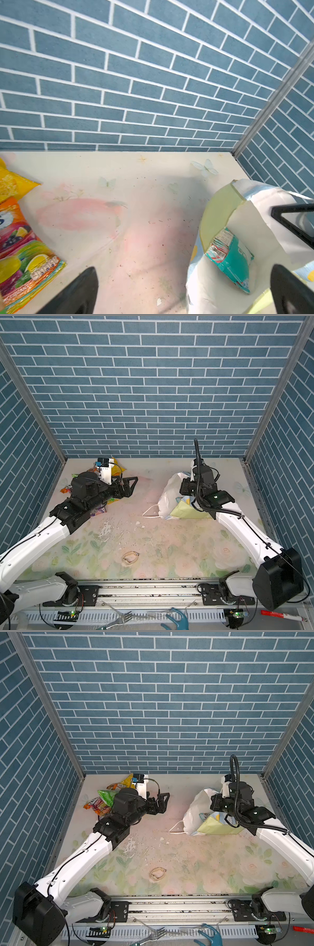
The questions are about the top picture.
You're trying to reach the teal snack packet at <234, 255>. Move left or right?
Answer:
Right.
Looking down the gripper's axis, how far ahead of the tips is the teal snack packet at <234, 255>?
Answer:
Roughly 21.4 centimeters.
